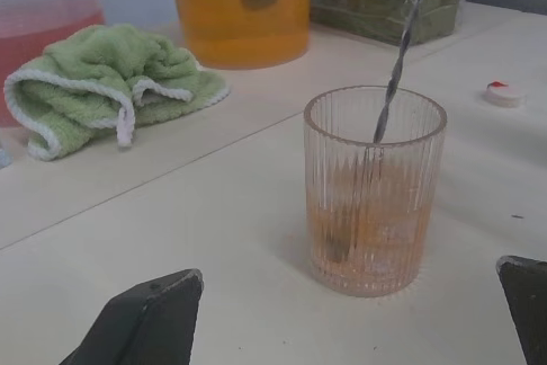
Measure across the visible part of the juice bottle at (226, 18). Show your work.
True size ≈ 15.5 cm
Edge pixels: (179, 18), (308, 18)
Size in the image = 308 - 179 = 129 px
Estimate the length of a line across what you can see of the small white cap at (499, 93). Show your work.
True size ≈ 3.7 cm
Edge pixels: (486, 89), (522, 101)
Size in the image = sqrt((522 - 486)^2 + (101 - 89)^2) = 38 px
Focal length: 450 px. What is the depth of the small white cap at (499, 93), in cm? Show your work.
Depth = focal length * true size / size in the image = 450 * 3.7 / 38 = 43.8 cm
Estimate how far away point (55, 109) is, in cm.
37.5
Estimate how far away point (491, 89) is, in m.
0.444
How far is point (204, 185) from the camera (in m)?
0.340
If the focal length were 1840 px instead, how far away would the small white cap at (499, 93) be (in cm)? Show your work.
Depth = focal length * true size / size in the image = 1840 * 3.7 / 38 = 179.2 cm
